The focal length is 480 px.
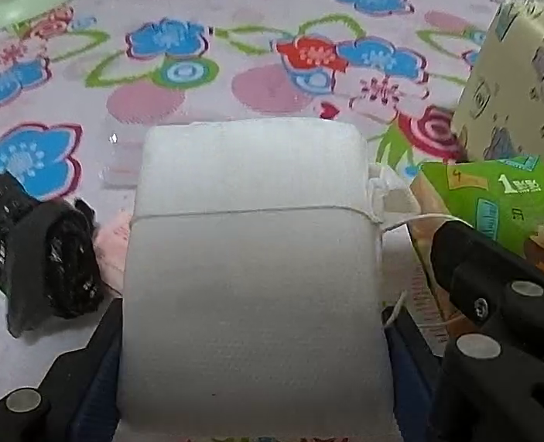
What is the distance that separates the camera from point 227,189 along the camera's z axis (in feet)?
0.397

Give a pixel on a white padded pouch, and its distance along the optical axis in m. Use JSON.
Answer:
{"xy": [251, 249], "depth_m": 0.112}

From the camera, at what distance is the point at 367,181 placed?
0.128 m

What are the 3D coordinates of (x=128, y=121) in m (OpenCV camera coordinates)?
(-0.090, -0.062, 0.286)

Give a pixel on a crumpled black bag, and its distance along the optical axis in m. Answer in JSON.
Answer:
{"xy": [42, 257], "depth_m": 0.150}

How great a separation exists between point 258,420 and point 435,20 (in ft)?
1.404

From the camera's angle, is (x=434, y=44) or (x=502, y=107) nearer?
(x=502, y=107)

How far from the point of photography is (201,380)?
0.320ft

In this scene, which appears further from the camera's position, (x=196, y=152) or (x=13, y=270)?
(x=13, y=270)

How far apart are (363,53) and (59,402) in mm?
341

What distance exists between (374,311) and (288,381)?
0.026m

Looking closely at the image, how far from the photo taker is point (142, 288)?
107 mm

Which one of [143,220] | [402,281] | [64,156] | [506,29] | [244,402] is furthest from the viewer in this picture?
[64,156]

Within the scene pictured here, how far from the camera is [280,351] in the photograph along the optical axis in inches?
3.98

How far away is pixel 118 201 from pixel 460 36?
13.26 inches

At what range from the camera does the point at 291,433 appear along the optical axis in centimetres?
10.1

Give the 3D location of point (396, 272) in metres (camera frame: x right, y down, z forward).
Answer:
(0.039, 0.016, 0.147)

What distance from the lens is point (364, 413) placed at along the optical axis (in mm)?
99

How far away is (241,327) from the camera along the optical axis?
10.3cm

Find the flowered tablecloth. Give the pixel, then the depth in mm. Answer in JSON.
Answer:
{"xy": [174, 87], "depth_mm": 314}

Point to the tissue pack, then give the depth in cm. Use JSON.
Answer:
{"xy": [491, 187], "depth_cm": 13.0}
